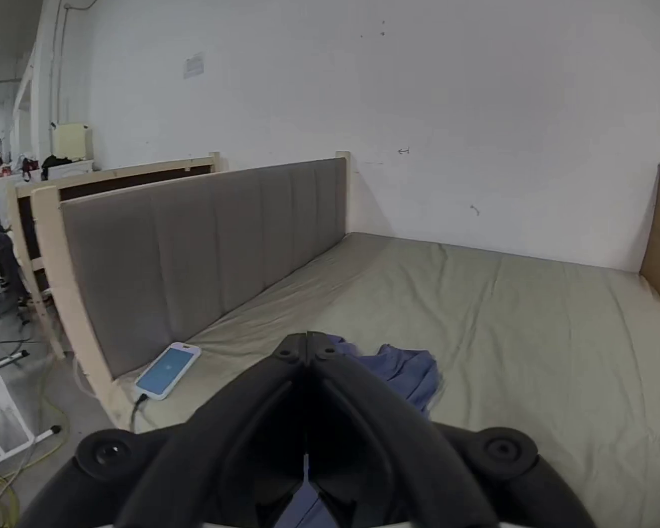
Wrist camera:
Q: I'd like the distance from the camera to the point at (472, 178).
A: Approximately 107.8 centimeters.
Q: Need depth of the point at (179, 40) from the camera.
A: 140.7 centimeters, roughly.
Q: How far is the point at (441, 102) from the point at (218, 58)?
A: 134.2 centimeters or so.
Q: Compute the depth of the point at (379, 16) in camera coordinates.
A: Its depth is about 93.7 centimeters.
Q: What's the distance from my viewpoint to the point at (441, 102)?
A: Depth: 100.6 centimeters.
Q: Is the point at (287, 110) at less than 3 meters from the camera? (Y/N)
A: Y.
